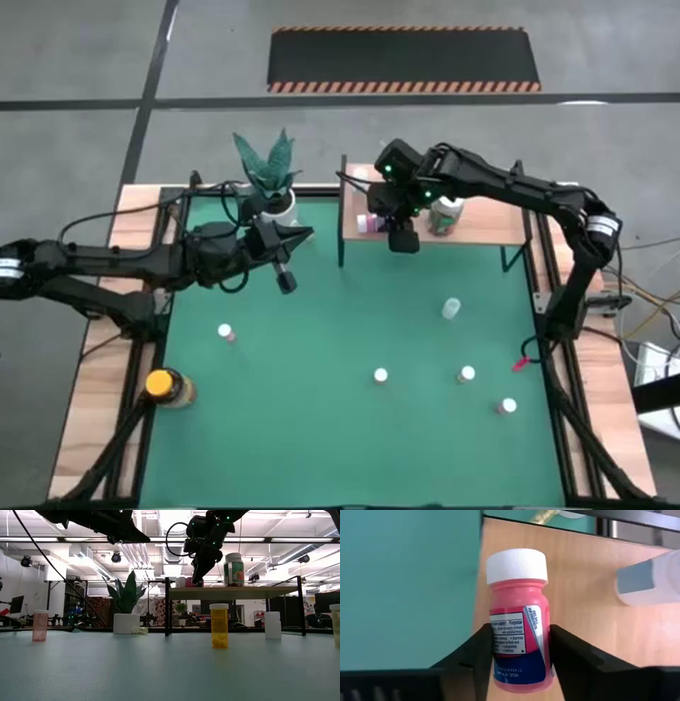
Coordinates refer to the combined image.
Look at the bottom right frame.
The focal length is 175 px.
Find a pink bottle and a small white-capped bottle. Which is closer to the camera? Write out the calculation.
Pink bottle: pixel (518, 618), depth ~ 8.7 cm
Small white-capped bottle: pixel (647, 579), depth ~ 10.9 cm
Depths: 8.7 < 10.9
Closer to the camera: pink bottle
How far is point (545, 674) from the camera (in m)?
0.09
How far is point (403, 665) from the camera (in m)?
0.24
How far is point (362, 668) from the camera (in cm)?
23.7
